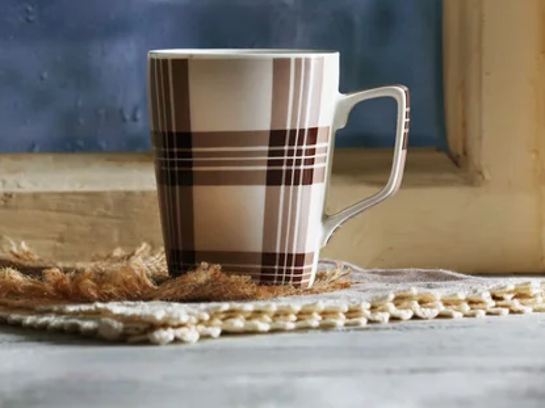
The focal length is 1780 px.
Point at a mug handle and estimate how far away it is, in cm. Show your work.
Position in the image: (398, 151)
Edges: (325, 244), (392, 85)
Size in pixels = √((392 - 325)² + (244 - 85)²) = 173 px
Physical size ≈ 7.9 cm
Distance = focal length × physical size / size in pixels = 1780 × 7.9 / 173 = 81.3 cm
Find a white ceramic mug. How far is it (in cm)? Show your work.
Position in the image: (254, 156)
Edges: (254, 280), (256, 51)
Size in pixels = √((256 - 254)² + (280 - 51)²) = 229 px
Physical size ≈ 10.1 cm
Distance = focal length × physical size / size in pixels = 1780 × 10.1 / 229 = 78.5 cm
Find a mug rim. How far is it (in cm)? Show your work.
Position in the image: (240, 53)
Edges: (149, 53), (339, 53)
Size in pixels = 339 - 149 = 190 px
Physical size ≈ 8.6 cm
Distance = focal length × physical size / size in pixels = 1780 × 8.6 / 190 = 80.6 cm
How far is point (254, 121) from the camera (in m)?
0.783
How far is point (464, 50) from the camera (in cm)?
95.6
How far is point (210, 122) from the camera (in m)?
0.786
